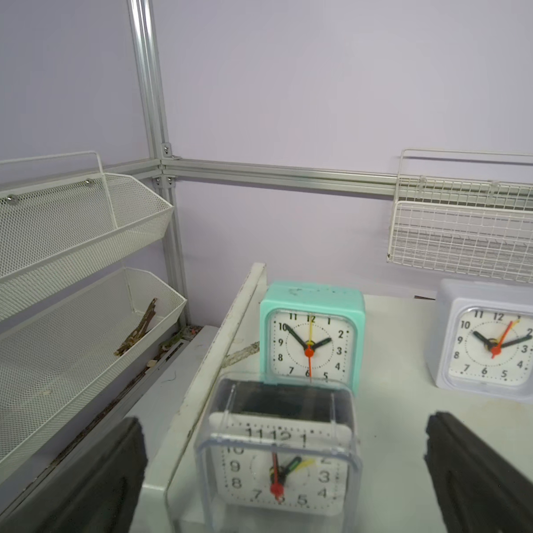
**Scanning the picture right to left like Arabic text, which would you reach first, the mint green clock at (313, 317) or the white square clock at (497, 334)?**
The white square clock

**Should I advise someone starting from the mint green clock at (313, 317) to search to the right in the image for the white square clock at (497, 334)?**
Yes

